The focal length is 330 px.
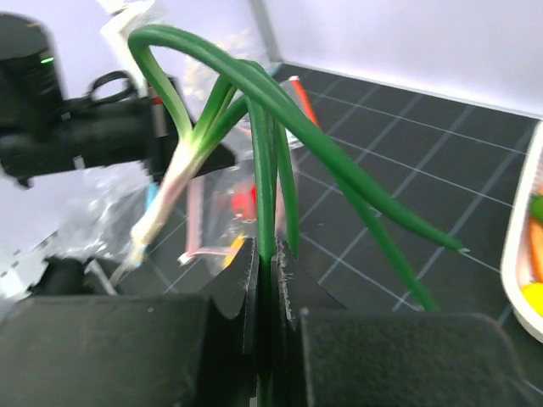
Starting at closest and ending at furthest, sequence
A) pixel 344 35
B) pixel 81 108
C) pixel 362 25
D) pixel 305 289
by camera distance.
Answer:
pixel 305 289 < pixel 81 108 < pixel 362 25 < pixel 344 35

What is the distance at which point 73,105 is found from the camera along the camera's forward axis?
0.263 metres

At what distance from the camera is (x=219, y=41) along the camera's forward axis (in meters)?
0.814

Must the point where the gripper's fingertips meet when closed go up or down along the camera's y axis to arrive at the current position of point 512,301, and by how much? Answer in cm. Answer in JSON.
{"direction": "down", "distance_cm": 8.1}

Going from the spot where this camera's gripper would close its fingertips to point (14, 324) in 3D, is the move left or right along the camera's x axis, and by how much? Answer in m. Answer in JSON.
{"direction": "left", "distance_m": 0.022}

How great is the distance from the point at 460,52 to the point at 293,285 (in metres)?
0.687

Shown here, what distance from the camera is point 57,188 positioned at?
753 millimetres

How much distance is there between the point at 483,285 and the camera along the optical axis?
423mm

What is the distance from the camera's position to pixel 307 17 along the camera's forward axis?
0.818 meters

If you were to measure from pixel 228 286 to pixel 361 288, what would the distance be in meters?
0.423

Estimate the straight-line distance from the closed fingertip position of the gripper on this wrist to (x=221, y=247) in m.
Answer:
0.460

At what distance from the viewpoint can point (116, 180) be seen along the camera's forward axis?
2.395 ft

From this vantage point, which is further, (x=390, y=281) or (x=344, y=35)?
(x=344, y=35)

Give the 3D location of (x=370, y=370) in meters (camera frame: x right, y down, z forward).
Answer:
(0.009, 0.015, 0.029)

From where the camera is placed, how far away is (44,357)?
0.030m

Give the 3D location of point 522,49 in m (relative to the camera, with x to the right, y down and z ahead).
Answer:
(0.402, -0.248, 0.530)

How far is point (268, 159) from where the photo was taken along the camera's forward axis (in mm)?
124

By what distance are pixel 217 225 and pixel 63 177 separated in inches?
15.91

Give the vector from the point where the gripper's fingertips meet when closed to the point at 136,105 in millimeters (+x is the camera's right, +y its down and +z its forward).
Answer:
(-114, -101, 133)

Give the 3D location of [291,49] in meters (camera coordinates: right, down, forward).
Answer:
(0.053, -0.438, 0.943)

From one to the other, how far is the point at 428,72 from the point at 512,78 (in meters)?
0.152

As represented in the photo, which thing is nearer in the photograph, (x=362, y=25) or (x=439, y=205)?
(x=439, y=205)

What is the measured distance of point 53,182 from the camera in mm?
743

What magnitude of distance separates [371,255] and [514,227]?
187 mm

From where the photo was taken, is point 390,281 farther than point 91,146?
Yes

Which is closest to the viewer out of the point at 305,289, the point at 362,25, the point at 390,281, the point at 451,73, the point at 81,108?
the point at 305,289

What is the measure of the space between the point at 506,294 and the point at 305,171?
369 mm
